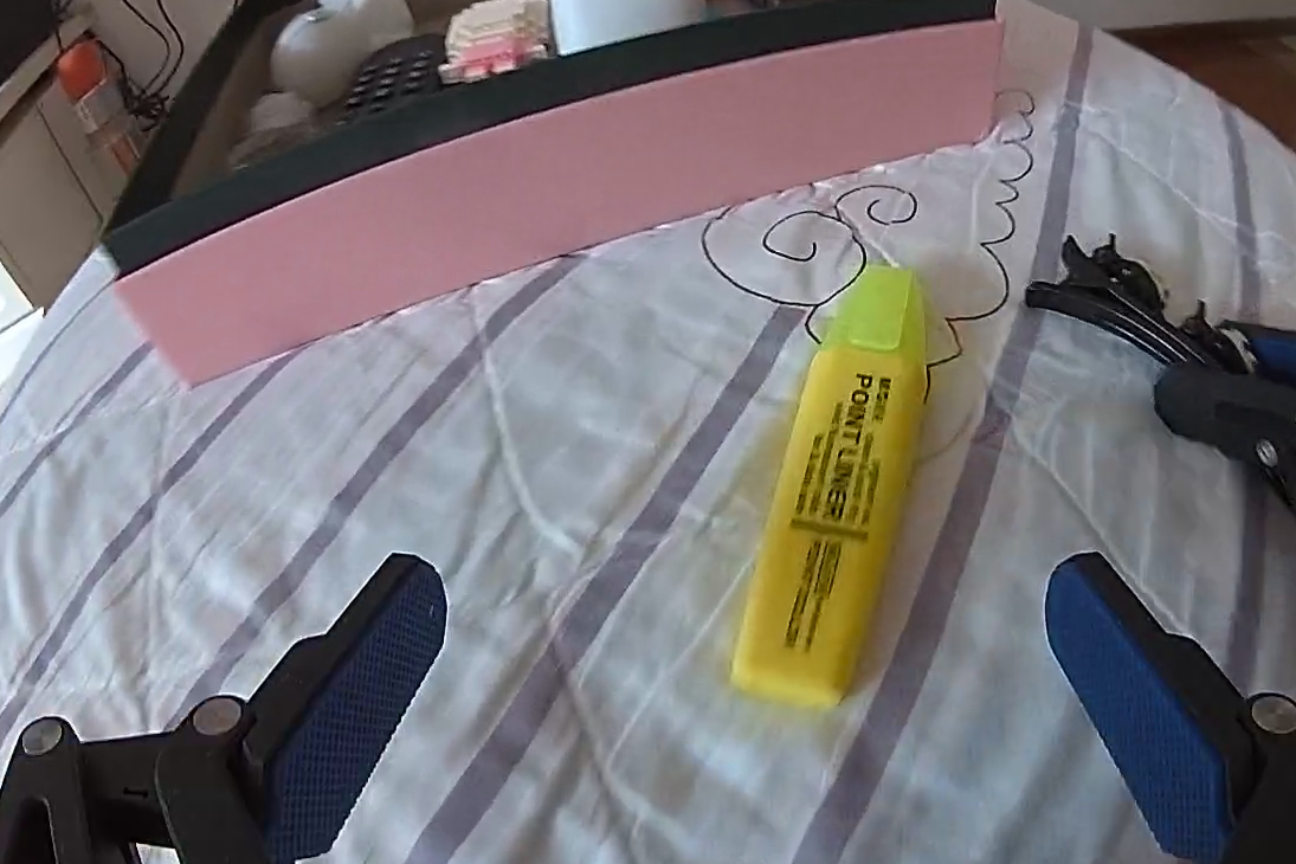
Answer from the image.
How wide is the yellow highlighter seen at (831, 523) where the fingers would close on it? Probably around 0.024 metres.
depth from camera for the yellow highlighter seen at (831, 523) 0.134 metres from the camera.
